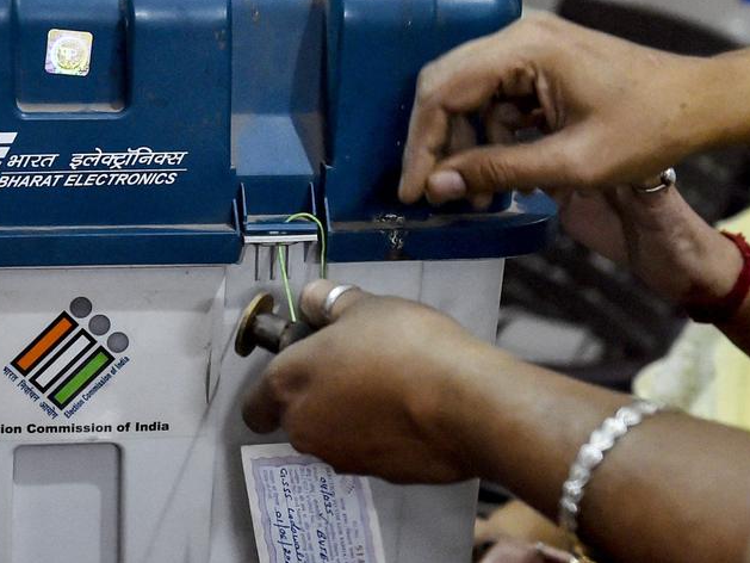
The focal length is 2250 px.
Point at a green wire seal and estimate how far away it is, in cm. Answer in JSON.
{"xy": [285, 260], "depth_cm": 96.8}
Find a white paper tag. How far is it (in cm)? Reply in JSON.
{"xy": [318, 554], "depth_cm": 99.5}
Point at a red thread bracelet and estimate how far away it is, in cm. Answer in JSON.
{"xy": [733, 295], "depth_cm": 113.0}
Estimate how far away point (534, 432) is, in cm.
88.5
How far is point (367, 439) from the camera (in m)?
0.948
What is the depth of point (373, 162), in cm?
96.7
